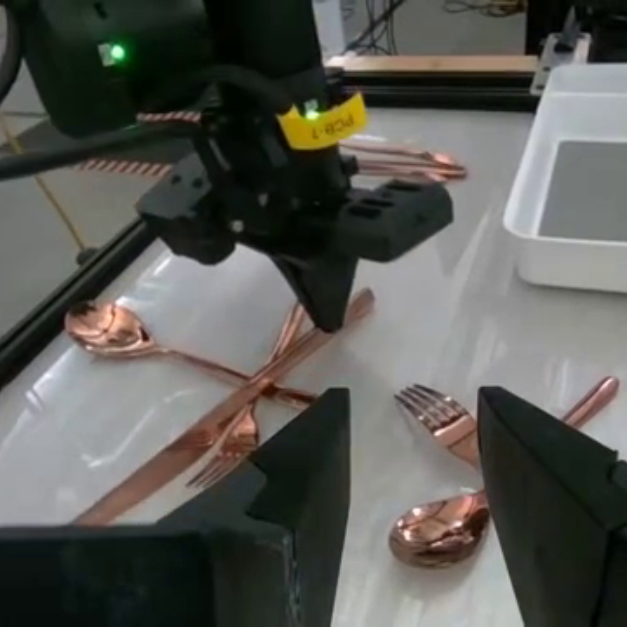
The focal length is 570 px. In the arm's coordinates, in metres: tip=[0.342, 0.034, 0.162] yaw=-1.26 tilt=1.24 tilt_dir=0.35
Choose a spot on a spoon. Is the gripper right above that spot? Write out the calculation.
Spoon: at (105, 328)
Spot straight below the gripper: below the image
Gap right in the image ≈ -0.209 m
Gap up in the image ≈ 0.222 m
Image right, in the arm's axes = (cos(yaw), sin(yaw)) = (cos(-1.26), sin(-1.26)) = (0.306, -0.952)
Image up, in the arm's axes = (-sin(yaw), cos(yaw)) = (0.952, 0.306)
Move = gap right * image right + gap up * image up = -0.209 * (0.306, -0.952) + 0.222 * (0.952, 0.306) = (0.147, 0.267) m
New position = tip + move = (0.342, 0.034) + (0.147, 0.267) = (0.489, 0.301) m
Distance to move = sqrt(0.147^2 + 0.267^2) = 0.305 m
Lined up (within 0.02 m)? 0.305 >= 0.02, so no
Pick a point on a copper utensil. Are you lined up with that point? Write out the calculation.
Copper utensil: at (188, 446)
Spot straight below the gripper: below the image
Gap right in the image ≈ -0.132 m
Gap up in the image ≈ 0.128 m
Image right, in the arm's axes = (cos(yaw), sin(yaw)) = (cos(-1.26), sin(-1.26)) = (0.306, -0.952)
Image up, in the arm's axes = (-sin(yaw), cos(yaw)) = (0.952, 0.306)
Move = gap right * image right + gap up * image up = -0.132 * (0.306, -0.952) + 0.128 * (0.952, 0.306) = (0.081, 0.165) m
New position = tip + move = (0.342, 0.034) + (0.081, 0.165) = (0.423, 0.199) m
Distance to move = sqrt(0.081^2 + 0.165^2) = 0.184 m
Lined up (within 0.02 m)? 0.184 >= 0.02, so no
